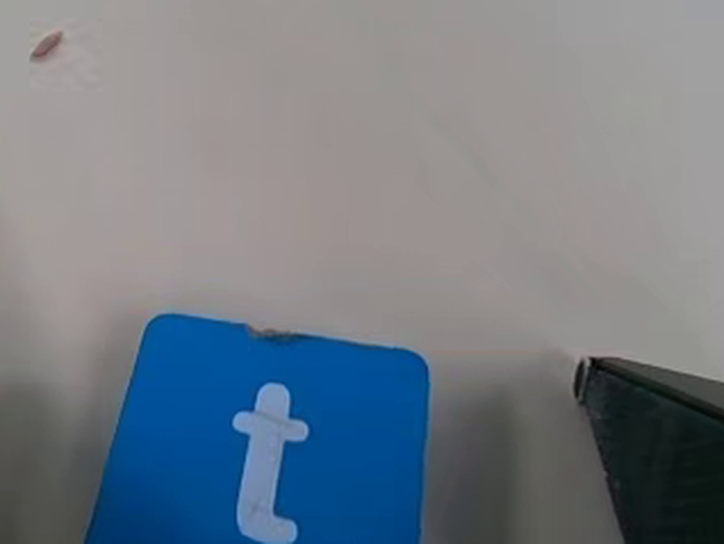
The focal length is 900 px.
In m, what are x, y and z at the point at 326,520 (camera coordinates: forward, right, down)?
(0.086, -0.003, 0.024)

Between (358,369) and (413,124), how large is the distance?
5.4 centimetres

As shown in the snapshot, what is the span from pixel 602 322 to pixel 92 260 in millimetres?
67

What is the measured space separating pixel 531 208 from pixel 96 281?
0.061 metres

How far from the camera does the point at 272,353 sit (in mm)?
97

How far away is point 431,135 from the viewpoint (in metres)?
0.138

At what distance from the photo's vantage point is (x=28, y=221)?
0.121 metres

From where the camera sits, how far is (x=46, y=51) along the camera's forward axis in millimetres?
144

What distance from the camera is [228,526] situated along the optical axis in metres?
0.084

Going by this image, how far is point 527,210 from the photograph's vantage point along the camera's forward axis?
130mm

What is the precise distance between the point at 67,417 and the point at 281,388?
2.8 cm

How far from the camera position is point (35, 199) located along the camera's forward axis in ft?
0.404

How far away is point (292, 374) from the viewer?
9.6cm

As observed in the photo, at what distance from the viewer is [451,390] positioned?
0.111m

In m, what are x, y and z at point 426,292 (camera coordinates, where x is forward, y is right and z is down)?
(0.120, 0.008, 0.003)

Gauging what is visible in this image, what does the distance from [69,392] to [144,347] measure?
0.053 feet

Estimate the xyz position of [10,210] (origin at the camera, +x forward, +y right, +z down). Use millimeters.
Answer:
(121, -49, -9)
